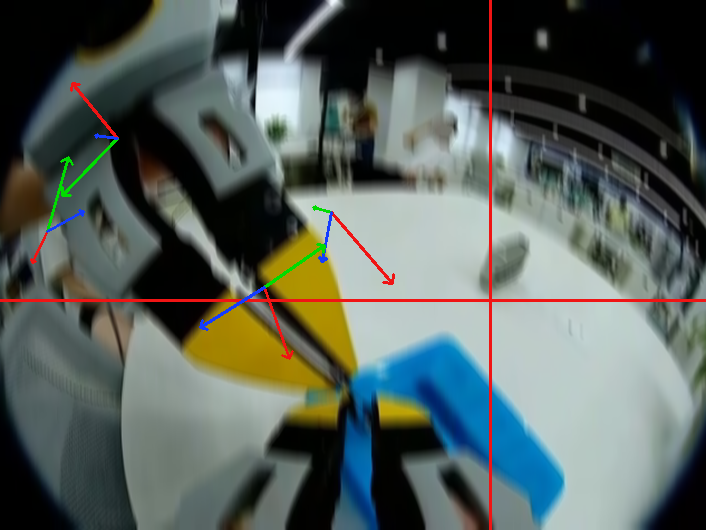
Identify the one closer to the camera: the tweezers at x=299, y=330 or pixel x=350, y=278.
tweezers at x=299, y=330
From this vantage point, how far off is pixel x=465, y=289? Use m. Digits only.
0.321
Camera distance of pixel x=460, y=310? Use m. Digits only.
0.282
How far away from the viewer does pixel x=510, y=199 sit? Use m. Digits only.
2.180
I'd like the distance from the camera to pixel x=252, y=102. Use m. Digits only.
0.530
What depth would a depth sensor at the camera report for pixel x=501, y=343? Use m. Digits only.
0.235
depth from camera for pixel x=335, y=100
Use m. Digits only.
1.509
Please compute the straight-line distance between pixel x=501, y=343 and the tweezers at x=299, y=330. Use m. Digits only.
0.267
